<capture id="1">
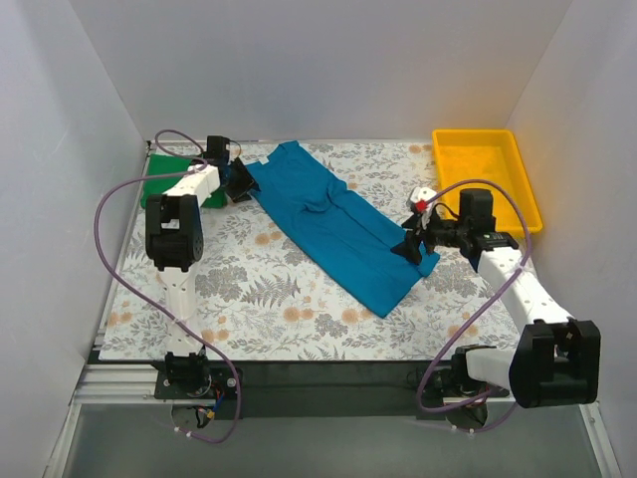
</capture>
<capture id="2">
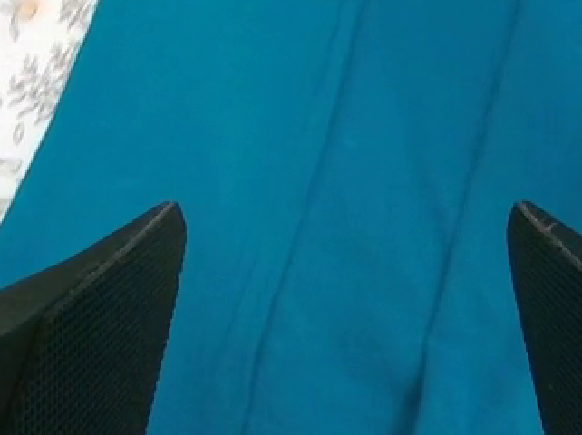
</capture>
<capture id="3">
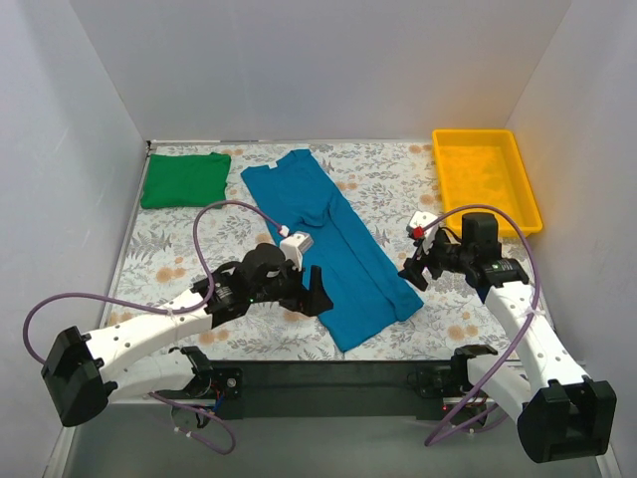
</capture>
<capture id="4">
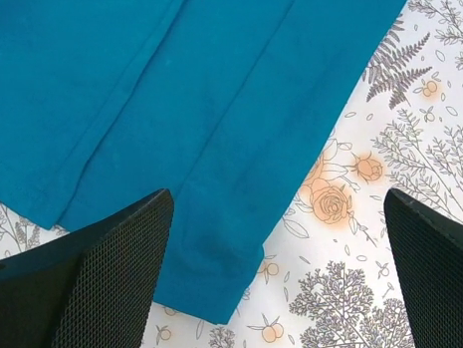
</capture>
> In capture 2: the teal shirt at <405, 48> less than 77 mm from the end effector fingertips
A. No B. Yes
A
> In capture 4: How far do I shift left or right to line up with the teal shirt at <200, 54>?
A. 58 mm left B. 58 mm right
A
